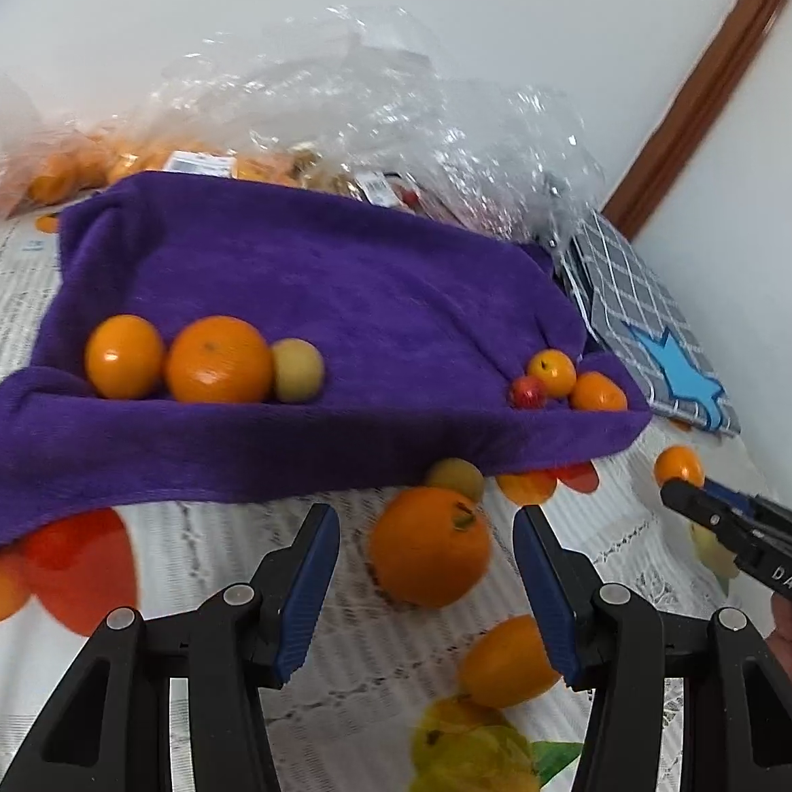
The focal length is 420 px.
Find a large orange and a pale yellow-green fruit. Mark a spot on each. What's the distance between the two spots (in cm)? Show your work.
Large orange: at (219, 360), depth ~ 13.6 cm
Pale yellow-green fruit: at (453, 474), depth ~ 16.6 cm
Offset in the image plane ~ 9.5 cm
Depth offset = 16.6 - 13.6 = 3.0 cm
Total distance = sqrt(offset in the image plane**2 + depth offset**2) = sqrt(9.5**2 + 3.0**2) = 10.0 cm
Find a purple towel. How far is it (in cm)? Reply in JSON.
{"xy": [423, 317], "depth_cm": 26.8}
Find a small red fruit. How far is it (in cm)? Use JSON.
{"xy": [529, 391], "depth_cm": 23.1}
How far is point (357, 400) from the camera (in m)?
0.20
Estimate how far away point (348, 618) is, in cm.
12.9
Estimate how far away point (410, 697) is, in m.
0.12
